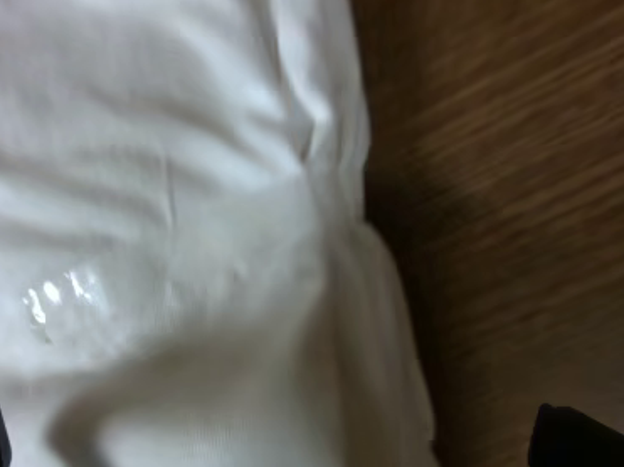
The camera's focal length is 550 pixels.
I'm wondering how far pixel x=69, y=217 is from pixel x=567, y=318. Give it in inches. 5.2 inches
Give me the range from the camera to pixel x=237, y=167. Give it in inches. 5.7 inches
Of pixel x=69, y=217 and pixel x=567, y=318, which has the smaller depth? pixel x=567, y=318
